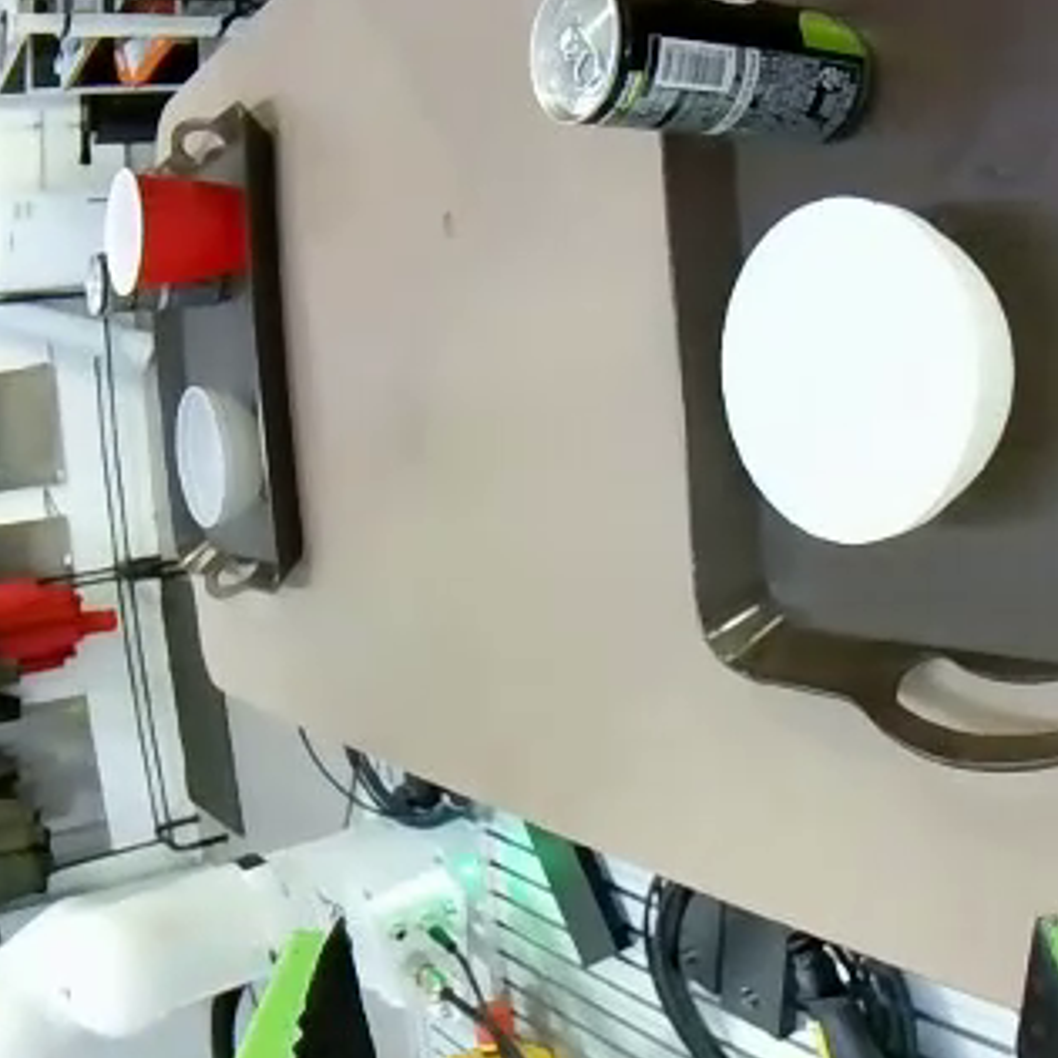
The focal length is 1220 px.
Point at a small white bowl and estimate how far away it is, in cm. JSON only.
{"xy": [216, 428], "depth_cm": 92.9}
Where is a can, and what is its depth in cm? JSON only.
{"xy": [636, 55], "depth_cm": 35.4}
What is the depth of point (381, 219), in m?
0.747
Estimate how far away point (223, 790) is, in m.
4.167
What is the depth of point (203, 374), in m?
1.051
